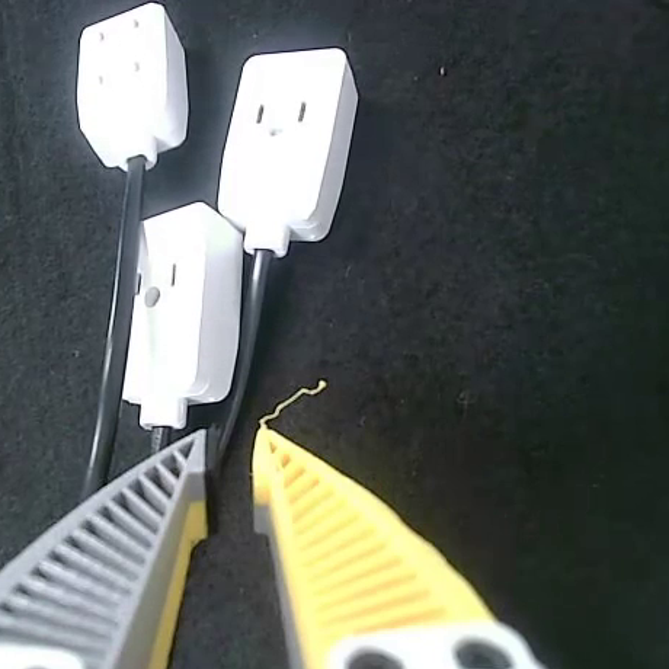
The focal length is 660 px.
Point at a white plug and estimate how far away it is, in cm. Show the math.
Position in the image: (287, 144)
Endpoints: (268, 248), (304, 51)
Size in the image = sqrt((304 - 268)**2 + (248 - 51)**2) = 200 px
Actual size ~ 5.4 cm
Distance = focal length * actual size / size in the image = 660 * 5.4 / 200 = 17.8 cm
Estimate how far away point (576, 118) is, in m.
0.167
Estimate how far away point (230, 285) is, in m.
0.167
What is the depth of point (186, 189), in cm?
19.8
